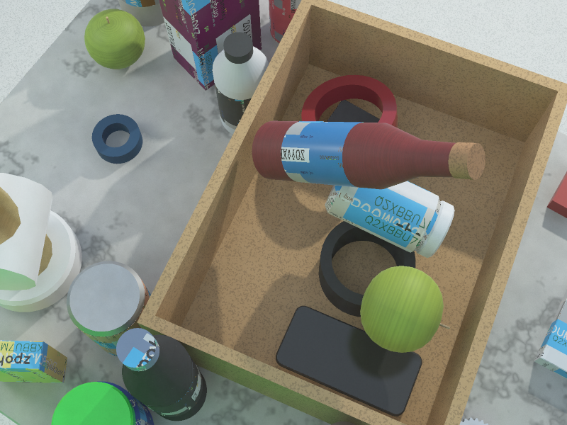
I want to know how far the point at <110, 258> is from the camera.
Around 83 centimeters.
Given the point at <316, 73> and the jar near <395, 214>, return the one closer to the camera.
The jar near <395, 214>.
What depth would a depth sensor at the camera report for the point at <129, 290>?
Around 71 centimeters.
For this image, is the camera closer to the bottle near <358, 154> or not, when compared with the point at <130, 149>?
Yes.
Please give distance of the point at <90, 345> from the jar near <395, 214>.
Around 35 centimeters.
Distance from camera to the point at <408, 273>: does it exceed 36 centimeters?
Yes.
